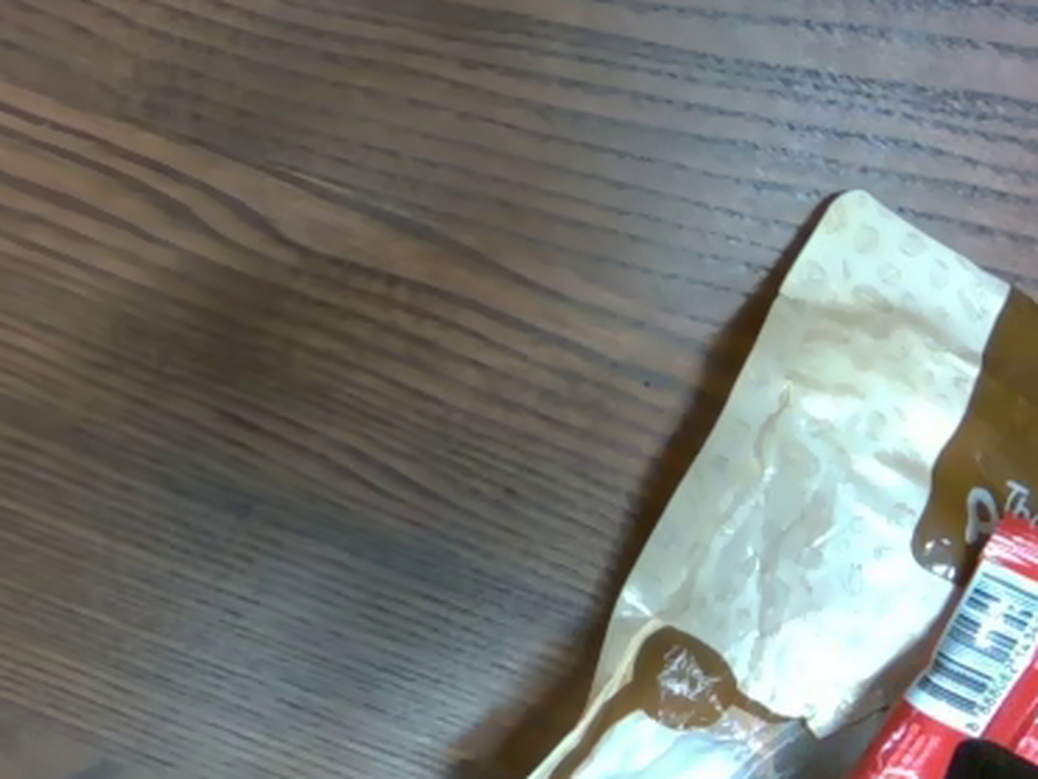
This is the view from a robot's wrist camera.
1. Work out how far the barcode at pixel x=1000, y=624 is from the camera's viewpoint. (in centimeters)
17.2
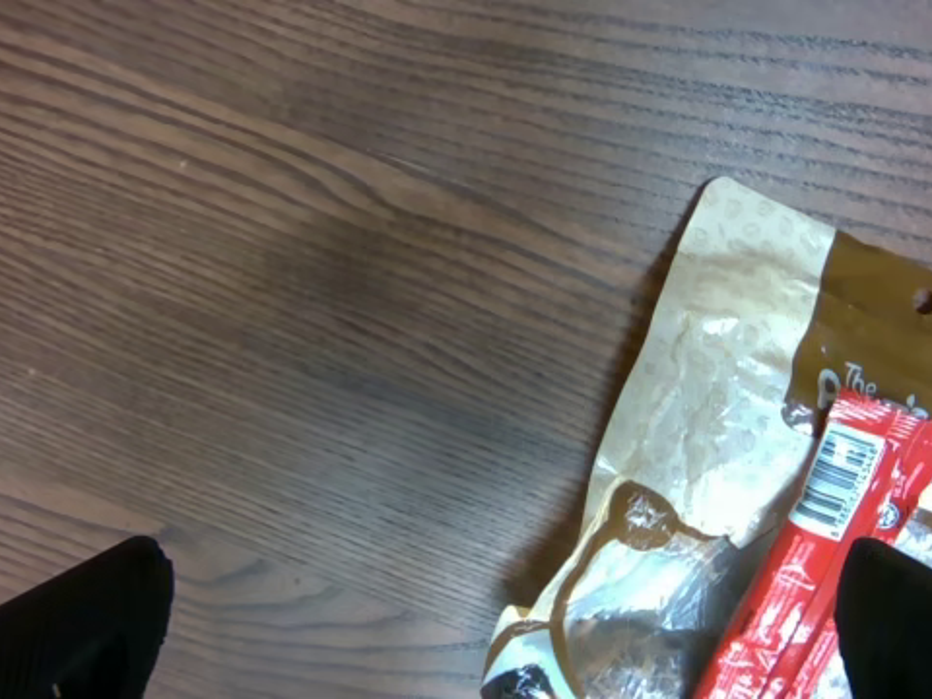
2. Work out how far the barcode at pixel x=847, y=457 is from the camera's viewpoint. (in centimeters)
17.7
